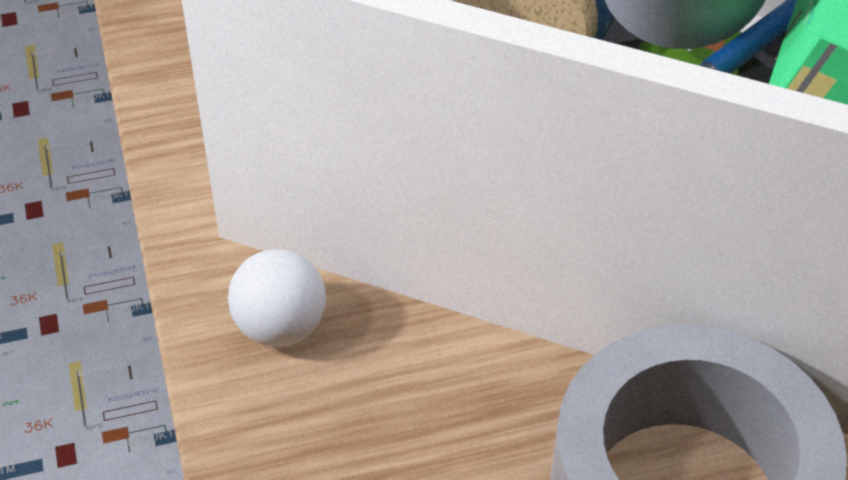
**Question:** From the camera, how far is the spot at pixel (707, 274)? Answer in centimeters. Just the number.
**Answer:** 58.7

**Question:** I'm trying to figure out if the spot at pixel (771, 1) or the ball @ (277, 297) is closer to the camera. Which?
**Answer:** ball @ (277, 297)

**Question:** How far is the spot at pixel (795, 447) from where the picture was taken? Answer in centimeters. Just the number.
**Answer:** 57.4

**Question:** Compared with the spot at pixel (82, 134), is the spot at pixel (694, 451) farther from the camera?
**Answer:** no

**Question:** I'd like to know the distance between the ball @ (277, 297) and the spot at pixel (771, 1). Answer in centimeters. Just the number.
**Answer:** 33.2

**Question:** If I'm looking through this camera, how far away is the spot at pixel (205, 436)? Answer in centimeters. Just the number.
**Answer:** 62.6

